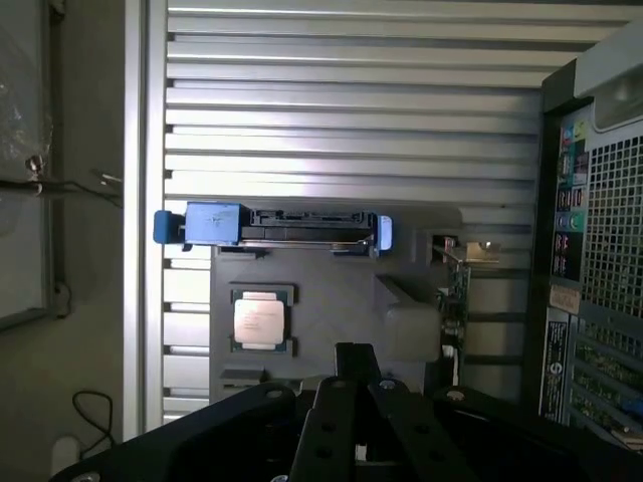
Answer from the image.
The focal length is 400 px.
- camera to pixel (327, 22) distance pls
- I'd estimate 34.4 centimetres.
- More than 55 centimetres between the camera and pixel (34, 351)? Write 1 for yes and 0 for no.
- 1
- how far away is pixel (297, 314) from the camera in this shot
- 34.7 centimetres, roughly.
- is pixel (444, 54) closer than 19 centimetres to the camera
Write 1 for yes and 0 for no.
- 0
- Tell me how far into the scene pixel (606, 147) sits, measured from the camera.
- Estimated at 26.9 centimetres.
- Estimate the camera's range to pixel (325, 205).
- Maybe 34.9 centimetres.
